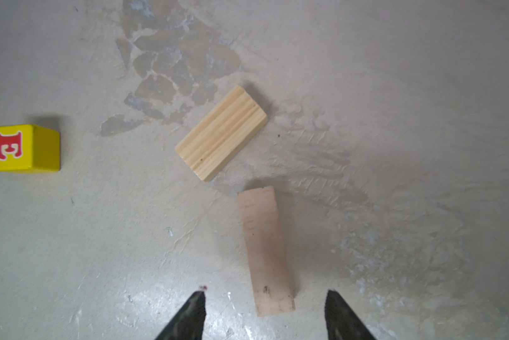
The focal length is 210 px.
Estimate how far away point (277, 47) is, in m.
0.157
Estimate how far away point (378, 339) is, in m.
0.144
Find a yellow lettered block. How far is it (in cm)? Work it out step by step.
Pixel: (24, 149)
Endpoints: (26, 125), (26, 173)
Span in pixels = 173 - 125 = 48 px
Physical span ≈ 3.0 cm
Distance = focal length × physical span / span in pixels = 210 × 3.0 / 48 = 13.1 cm
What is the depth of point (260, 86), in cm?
15.6
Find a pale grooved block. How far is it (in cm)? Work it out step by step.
Pixel: (221, 132)
Endpoints: (189, 167), (255, 101)
Span in pixels = √((255 - 189)² + (167 - 101)²) = 93 px
Physical span ≈ 6.0 cm
Distance = focal length × physical span / span in pixels = 210 × 6.0 / 93 = 13.5 cm
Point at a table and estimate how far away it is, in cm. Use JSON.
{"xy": [424, 163], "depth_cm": 14.8}
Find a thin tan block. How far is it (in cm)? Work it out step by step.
Pixel: (266, 251)
Endpoints: (247, 254), (285, 248)
Span in pixels = √((285 - 247)² + (254 - 248)²) = 38 px
Physical span ≈ 2.5 cm
Distance = focal length × physical span / span in pixels = 210 × 2.5 / 38 = 13.8 cm
